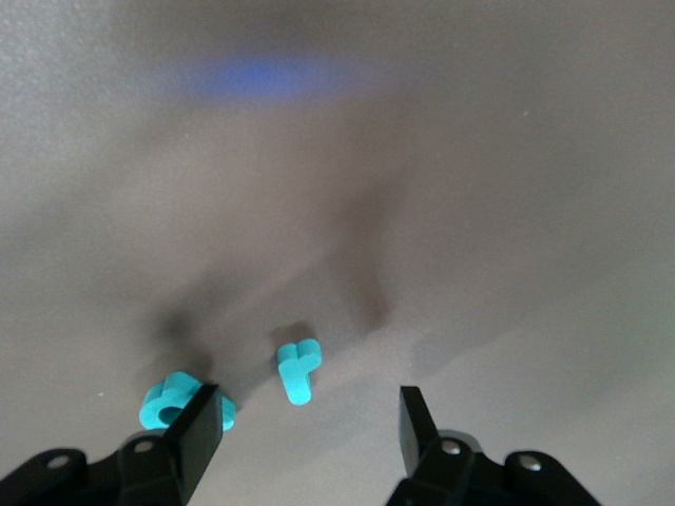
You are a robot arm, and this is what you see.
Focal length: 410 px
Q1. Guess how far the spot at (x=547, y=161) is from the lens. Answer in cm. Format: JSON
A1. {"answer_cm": 13.3}

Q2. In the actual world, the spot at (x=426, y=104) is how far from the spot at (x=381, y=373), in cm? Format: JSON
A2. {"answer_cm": 10.7}

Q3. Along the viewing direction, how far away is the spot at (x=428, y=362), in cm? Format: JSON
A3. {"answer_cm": 17.1}

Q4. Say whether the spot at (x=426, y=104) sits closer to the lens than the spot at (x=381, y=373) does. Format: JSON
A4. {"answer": true}

